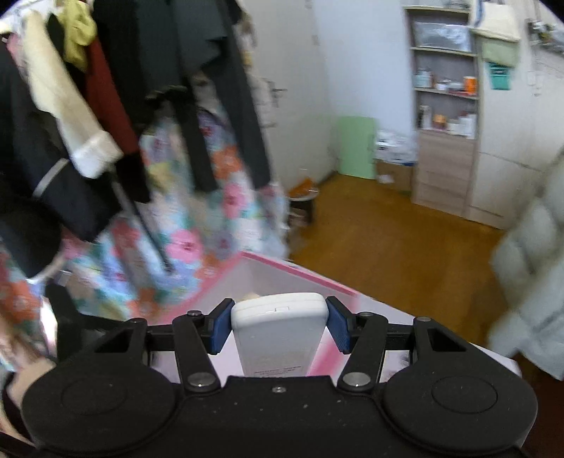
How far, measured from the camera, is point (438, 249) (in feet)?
4.845

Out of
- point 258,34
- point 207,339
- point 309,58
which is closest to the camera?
point 207,339

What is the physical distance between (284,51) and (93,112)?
61.49 inches

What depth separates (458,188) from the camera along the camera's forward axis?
1.568 m

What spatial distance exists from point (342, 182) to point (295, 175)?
830 millimetres

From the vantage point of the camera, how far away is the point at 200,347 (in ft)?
0.236

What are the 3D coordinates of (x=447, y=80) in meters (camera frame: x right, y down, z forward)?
(1.187, -1.158, 1.290)

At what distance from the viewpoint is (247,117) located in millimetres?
866

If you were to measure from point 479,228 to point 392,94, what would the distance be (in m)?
1.246

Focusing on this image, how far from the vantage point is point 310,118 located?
1.991 metres

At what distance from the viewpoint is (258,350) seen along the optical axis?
0.123 m

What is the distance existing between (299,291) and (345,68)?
7.236ft

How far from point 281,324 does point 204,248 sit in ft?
3.274

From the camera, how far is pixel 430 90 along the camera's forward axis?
1336 mm

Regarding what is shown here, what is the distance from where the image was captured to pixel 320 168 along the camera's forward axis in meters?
2.317

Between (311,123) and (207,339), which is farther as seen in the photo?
(311,123)

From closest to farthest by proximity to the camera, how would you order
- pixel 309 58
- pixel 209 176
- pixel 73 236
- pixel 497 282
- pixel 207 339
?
pixel 207 339, pixel 73 236, pixel 209 176, pixel 497 282, pixel 309 58

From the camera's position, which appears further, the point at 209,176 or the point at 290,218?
the point at 290,218

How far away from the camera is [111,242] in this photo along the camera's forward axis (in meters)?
0.797

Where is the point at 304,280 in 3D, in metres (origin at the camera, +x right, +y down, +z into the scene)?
(0.036, 0.051, 0.372)

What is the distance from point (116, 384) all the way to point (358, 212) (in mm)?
2015

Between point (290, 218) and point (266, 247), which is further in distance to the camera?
point (290, 218)

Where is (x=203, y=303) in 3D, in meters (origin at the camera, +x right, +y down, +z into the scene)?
(-0.115, 0.090, 0.383)
